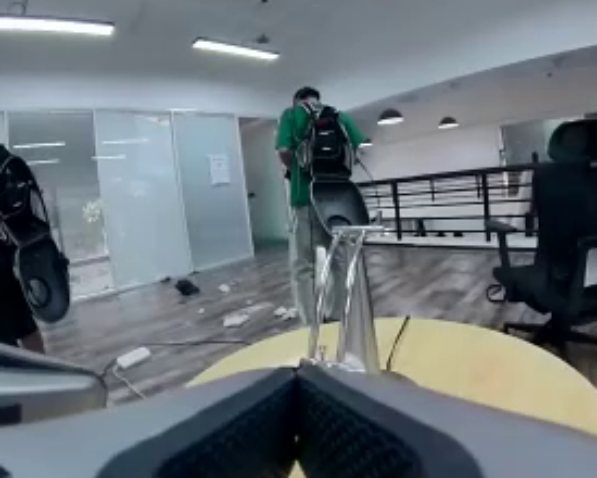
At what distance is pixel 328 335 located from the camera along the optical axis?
2.188ft

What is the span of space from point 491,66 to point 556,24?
2.762 feet

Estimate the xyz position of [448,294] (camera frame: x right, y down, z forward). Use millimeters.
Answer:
(1222, 467, 2551)

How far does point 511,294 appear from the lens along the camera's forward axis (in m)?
1.413

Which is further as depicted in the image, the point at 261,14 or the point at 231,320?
the point at 261,14

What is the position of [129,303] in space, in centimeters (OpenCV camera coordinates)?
(-185.8, 73.2, 336.4)

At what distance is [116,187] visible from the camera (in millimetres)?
3886

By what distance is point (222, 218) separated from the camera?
490.1cm

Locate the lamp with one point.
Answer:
(339,300)

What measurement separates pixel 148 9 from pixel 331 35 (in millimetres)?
2688

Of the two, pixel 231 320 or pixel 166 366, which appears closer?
pixel 166 366

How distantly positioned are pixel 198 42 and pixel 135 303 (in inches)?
120.15

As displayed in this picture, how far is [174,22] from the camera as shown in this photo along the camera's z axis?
12.633ft

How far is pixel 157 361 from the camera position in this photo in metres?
2.031

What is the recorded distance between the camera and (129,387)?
1695mm

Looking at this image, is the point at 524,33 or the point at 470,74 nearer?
the point at 524,33

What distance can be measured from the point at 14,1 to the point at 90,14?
97.1 centimetres

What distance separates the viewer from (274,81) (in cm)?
551.4
